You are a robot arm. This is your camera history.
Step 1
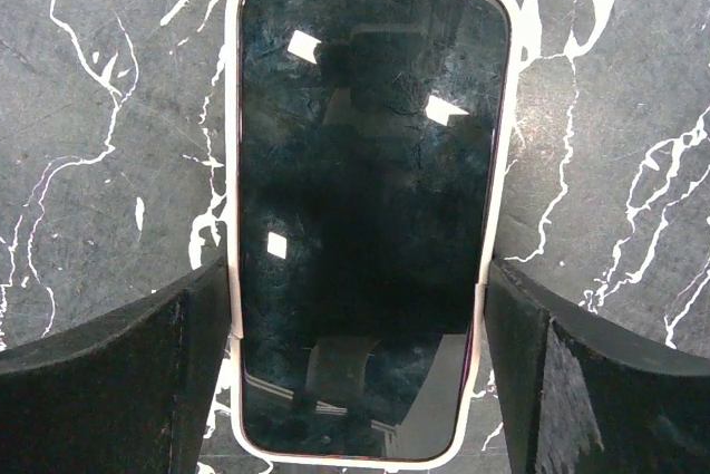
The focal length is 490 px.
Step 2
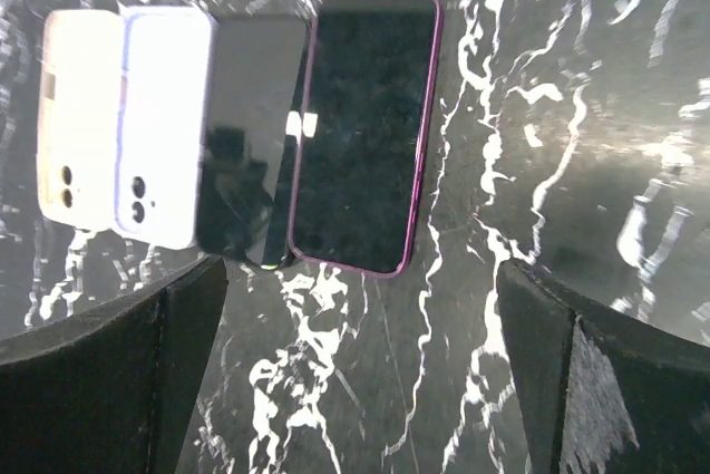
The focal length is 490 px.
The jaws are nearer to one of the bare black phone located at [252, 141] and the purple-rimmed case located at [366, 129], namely the purple-rimmed case.
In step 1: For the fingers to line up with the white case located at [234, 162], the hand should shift 3.2 centimetres left.
